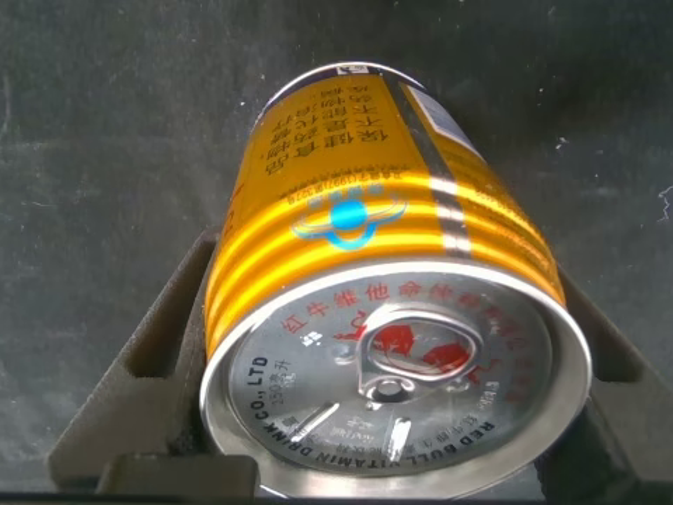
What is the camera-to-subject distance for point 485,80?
11.6 cm

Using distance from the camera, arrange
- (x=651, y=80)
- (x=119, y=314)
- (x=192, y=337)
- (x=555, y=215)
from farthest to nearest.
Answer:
(x=119, y=314) > (x=555, y=215) > (x=651, y=80) > (x=192, y=337)

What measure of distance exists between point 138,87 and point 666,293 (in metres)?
0.18

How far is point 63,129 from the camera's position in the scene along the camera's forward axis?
122mm

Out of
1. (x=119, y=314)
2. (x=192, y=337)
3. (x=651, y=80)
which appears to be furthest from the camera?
(x=119, y=314)

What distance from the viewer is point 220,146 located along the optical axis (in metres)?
0.13

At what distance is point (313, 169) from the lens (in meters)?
0.08

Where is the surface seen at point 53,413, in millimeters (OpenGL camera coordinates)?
(-127, -72, -201)

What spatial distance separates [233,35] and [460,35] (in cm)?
5.4

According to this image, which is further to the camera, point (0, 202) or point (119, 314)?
point (119, 314)

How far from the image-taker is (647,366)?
3.14 inches

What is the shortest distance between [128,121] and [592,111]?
12.3cm

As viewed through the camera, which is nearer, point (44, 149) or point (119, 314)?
point (44, 149)

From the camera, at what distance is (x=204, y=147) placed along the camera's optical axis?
0.13m

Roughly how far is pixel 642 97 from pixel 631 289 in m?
0.07

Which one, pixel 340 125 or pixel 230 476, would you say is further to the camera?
pixel 340 125

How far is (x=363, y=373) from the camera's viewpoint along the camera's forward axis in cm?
7.7

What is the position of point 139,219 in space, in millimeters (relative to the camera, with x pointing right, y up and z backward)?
(-61, 10, -140)

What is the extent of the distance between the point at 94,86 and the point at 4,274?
0.08 metres

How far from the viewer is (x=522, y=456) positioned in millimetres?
82

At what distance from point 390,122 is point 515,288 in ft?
0.13

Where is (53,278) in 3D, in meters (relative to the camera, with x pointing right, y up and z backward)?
(-0.097, -0.009, -0.154)

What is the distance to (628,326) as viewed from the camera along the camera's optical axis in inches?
6.71
